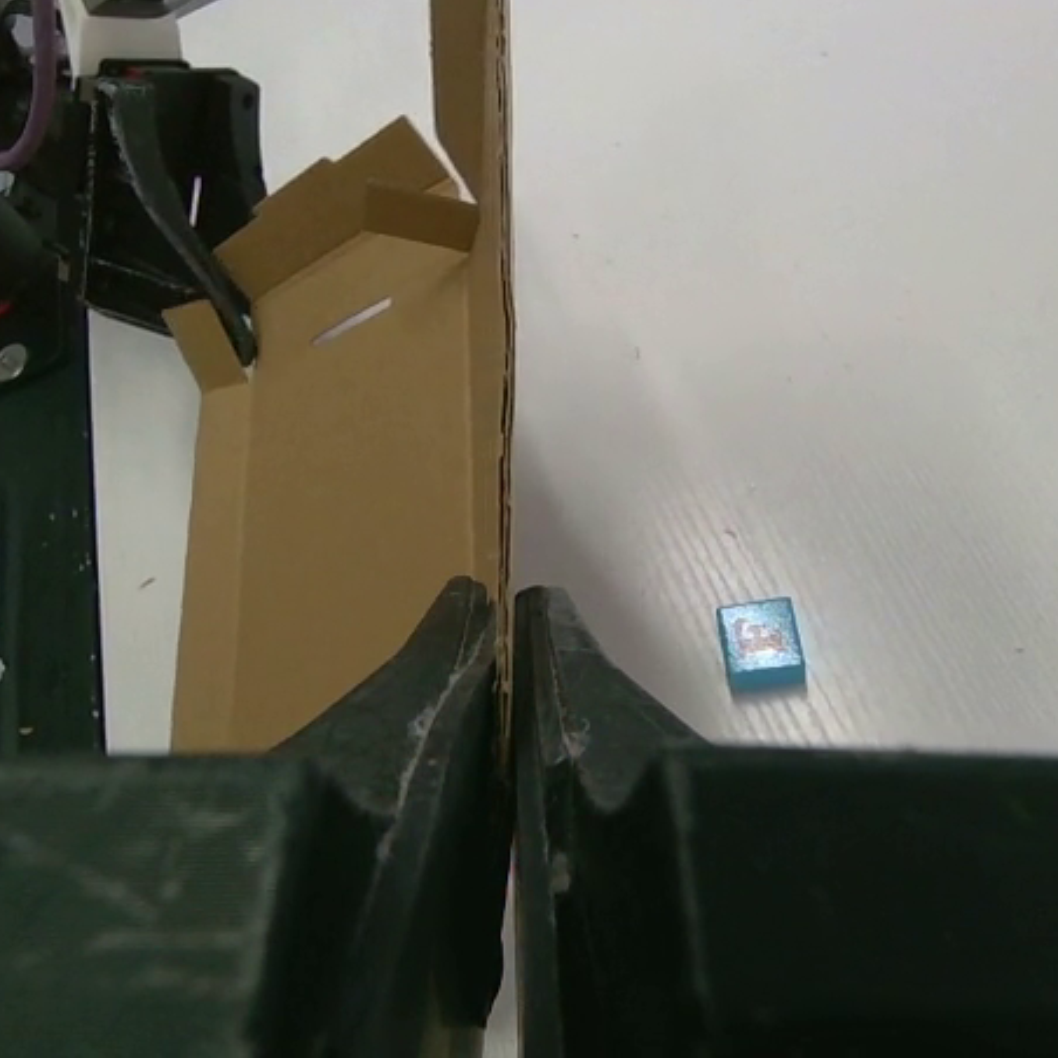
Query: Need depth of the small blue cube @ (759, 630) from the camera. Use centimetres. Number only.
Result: 34.7
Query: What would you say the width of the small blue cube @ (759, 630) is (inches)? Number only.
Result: 1.1
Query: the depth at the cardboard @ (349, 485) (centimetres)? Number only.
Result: 34.3
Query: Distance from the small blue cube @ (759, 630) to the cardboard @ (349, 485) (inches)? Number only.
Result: 6.4
